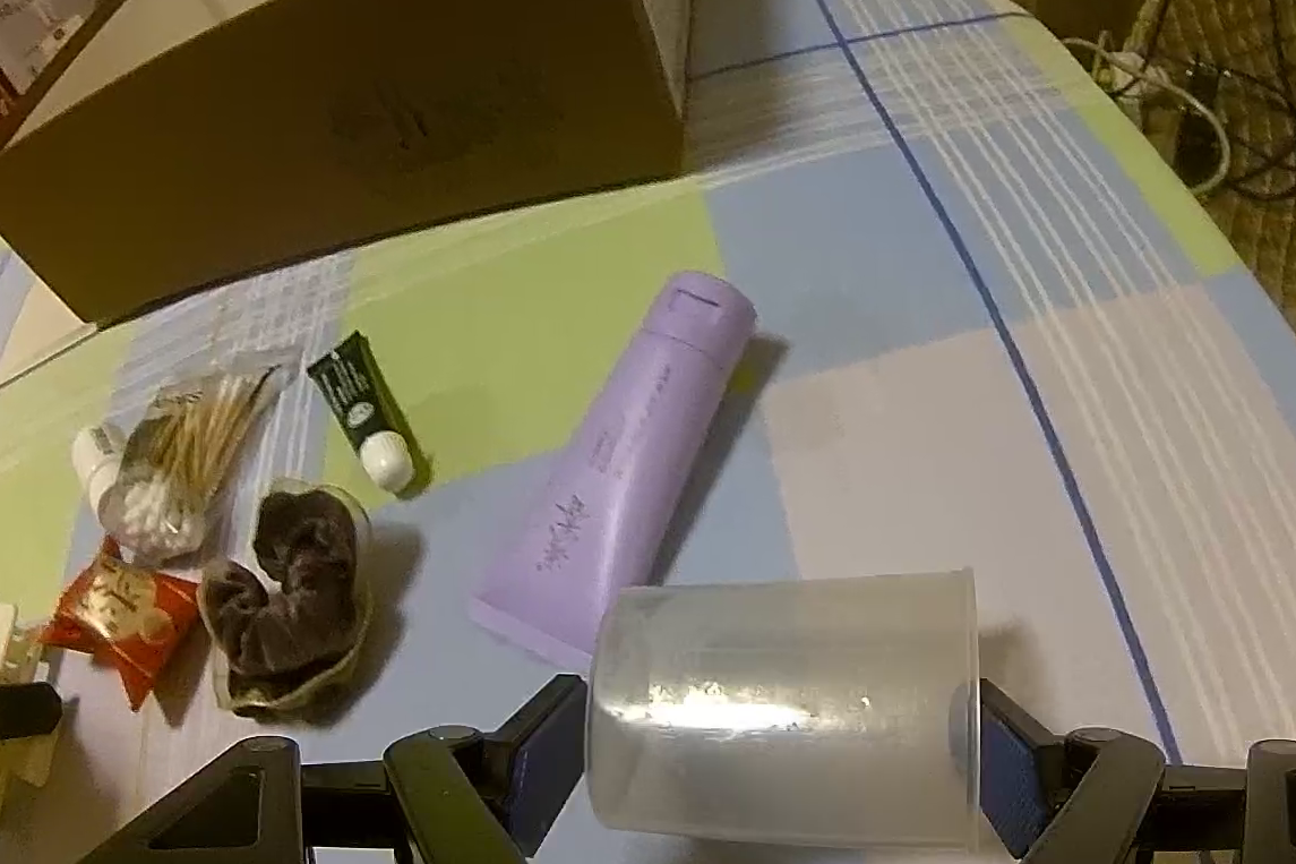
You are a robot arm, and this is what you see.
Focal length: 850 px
Suppose the brown cardboard box at pixel [444, 22] gets nudged to the right in the picture; would it end up more centred?
Answer:
Yes
With 12 o'clock as straight ahead, which is closer to the direction of the brown cardboard box at pixel [444, 22] for a viewer at the camera looking where it looks: 9 o'clock or 3 o'clock?
Answer:
9 o'clock
